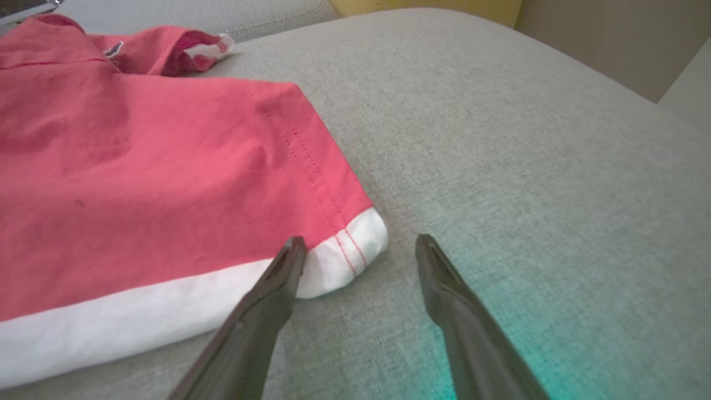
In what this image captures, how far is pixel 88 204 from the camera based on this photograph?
0.338 feet

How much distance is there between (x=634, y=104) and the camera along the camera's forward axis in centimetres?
16.4

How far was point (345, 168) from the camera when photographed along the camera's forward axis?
0.113 m

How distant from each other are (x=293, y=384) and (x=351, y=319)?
0.026 m

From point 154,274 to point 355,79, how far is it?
163 millimetres

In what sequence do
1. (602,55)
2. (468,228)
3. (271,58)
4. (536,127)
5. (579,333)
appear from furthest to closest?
(602,55) → (271,58) → (536,127) → (468,228) → (579,333)

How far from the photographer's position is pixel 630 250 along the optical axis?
10.3 centimetres

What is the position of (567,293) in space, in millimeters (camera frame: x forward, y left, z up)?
(95, -75, -25)

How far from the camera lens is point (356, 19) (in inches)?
11.55

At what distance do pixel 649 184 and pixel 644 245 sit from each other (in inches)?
1.54

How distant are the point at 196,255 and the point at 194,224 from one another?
13 mm

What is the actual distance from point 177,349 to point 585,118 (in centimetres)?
22.8

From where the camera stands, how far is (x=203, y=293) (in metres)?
0.099

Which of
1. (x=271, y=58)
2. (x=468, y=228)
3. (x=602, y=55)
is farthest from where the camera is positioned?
(x=602, y=55)

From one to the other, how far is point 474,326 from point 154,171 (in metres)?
0.146

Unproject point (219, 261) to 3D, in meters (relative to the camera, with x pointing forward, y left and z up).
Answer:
(0.107, 0.053, -0.015)

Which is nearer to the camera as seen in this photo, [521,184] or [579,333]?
[579,333]

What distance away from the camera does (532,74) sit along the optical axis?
18.5 cm

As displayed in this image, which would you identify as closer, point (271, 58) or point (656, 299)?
point (656, 299)

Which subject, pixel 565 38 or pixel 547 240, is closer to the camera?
pixel 547 240

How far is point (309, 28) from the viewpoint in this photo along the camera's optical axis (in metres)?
0.279

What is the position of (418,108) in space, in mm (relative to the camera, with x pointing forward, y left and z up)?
(162, -37, 68)

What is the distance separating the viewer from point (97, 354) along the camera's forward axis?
0.088 metres
